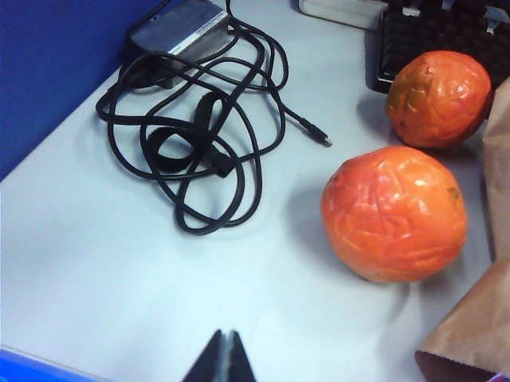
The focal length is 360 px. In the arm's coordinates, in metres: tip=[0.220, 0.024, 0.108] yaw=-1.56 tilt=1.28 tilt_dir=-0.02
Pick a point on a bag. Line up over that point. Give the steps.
Bag: pixel (470, 334)
Where the gripper would land: below the image
Error right in the image ≈ 0.106 m
Error up in the image ≈ 0.029 m
Image right, in the arm's axes = (cos(yaw), sin(yaw)) = (cos(-1.56), sin(-1.56)) = (0.011, -1.000)
Image up, in the arm's axes = (-sin(yaw), cos(yaw)) = (1.000, 0.011)
Move = error right × image right + error up × image up = 0.106 × (0.011, -1.000) + 0.029 × (1.000, 0.011) = (0.030, -0.106) m
New position = tip + move = (0.220, 0.024) + (0.030, -0.106) = (0.250, -0.082) m
Length of the move = √(0.030² + (-0.106)²) = 0.110 m
Lined up before the move (within 0.02 m)? 0.110 ≥ 0.02, so no
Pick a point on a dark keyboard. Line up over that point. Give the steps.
Dark keyboard: pixel (423, 32)
Where the gripper would land: below the image
Error right in the image ≈ 0.179 m
Error up in the image ≈ 0.346 m
Image right, in the arm's axes = (cos(yaw), sin(yaw)) = (cos(-1.56), sin(-1.56)) = (0.011, -1.000)
Image up, in the arm's axes = (-sin(yaw), cos(yaw)) = (1.000, 0.011)
Move = error right × image right + error up × image up = 0.179 × (0.011, -1.000) + 0.346 × (1.000, 0.011) = (0.348, -0.175) m
New position = tip + move = (0.220, 0.024) + (0.348, -0.175) = (0.568, -0.151) m
Length of the move = √(0.348² + (-0.175)²) = 0.390 m
Lined up before the move (within 0.02 m)? 0.390 ≥ 0.02, so no
